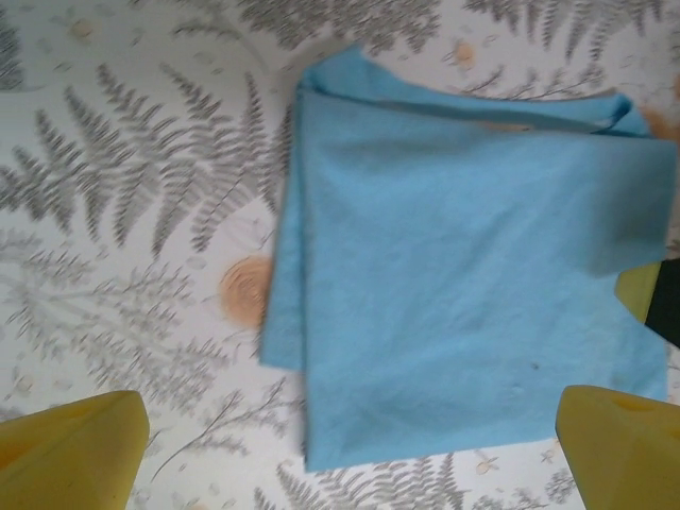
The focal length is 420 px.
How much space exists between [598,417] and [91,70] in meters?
0.251

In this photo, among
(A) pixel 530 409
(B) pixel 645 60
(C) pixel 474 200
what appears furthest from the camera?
(B) pixel 645 60

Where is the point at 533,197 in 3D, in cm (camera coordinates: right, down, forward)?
(12.0, -3.7, 26.0)

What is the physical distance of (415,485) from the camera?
0.852ft

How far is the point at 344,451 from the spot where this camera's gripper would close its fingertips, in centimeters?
16.1

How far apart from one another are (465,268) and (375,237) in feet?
0.200

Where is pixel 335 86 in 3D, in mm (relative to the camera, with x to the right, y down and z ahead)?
(-5, -95, 232)

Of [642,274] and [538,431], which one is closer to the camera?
[642,274]

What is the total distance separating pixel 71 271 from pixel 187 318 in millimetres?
61

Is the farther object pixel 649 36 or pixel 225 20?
pixel 649 36

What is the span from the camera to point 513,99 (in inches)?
10.49

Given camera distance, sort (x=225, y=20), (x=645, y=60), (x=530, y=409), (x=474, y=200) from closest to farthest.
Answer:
(x=225, y=20), (x=474, y=200), (x=530, y=409), (x=645, y=60)

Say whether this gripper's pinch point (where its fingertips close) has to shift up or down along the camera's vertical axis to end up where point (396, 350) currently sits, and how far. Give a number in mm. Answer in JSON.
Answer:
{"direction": "down", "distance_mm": 22}

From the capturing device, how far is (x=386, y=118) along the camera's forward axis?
9.37 inches

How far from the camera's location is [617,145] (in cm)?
26.7

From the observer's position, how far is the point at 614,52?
285 millimetres

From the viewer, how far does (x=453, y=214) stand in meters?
0.248

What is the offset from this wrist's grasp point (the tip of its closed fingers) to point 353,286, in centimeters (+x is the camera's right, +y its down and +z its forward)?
(0.4, -1.7, 14.6)

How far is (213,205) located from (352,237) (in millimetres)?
79

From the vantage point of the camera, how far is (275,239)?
0.764 feet

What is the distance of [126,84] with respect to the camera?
8.32 inches

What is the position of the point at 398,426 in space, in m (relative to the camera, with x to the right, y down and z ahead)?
(0.033, 0.101, 0.244)

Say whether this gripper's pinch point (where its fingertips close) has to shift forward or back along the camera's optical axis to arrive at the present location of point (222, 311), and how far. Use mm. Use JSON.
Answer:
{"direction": "forward", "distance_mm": 133}

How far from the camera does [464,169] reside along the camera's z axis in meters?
0.242

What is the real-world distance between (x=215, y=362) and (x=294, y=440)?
0.215 feet

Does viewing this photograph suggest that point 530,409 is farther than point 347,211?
Yes

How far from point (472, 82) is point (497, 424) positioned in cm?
21.9
